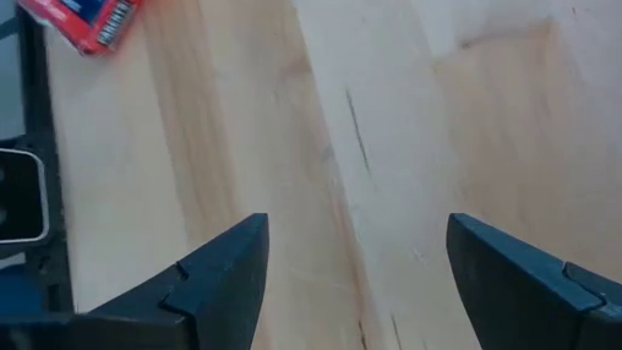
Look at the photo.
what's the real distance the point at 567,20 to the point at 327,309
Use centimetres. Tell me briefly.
Roughly 13.5 cm.
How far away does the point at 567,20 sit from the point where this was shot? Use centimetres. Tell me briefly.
Around 13.4 cm.
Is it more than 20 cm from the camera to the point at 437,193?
No
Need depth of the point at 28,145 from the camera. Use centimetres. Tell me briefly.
Roughly 21.2 cm from the viewpoint.
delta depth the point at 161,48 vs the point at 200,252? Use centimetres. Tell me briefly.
The point at 161,48 sits 11.3 cm further back.
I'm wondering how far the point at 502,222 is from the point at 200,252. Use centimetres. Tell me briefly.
roughly 10.2 cm
